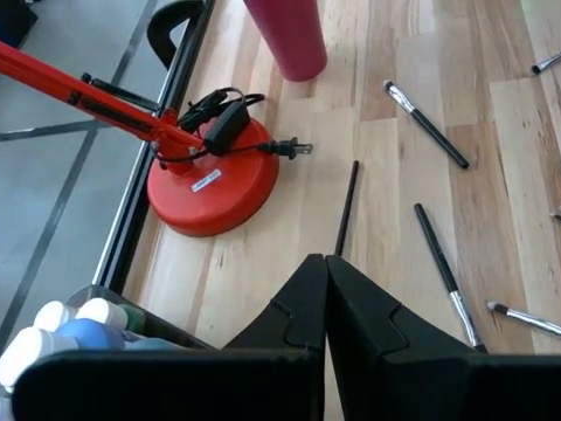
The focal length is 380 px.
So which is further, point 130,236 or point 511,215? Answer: Point 130,236, by depth.
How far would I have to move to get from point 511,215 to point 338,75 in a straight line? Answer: Roughly 24.3 cm in a straight line.
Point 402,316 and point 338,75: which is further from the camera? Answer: Point 338,75, by depth.
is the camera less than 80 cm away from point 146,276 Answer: yes
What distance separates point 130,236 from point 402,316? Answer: Around 38.9 cm, point to point.
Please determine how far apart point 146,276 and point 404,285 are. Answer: Best guess: 25.3 cm.
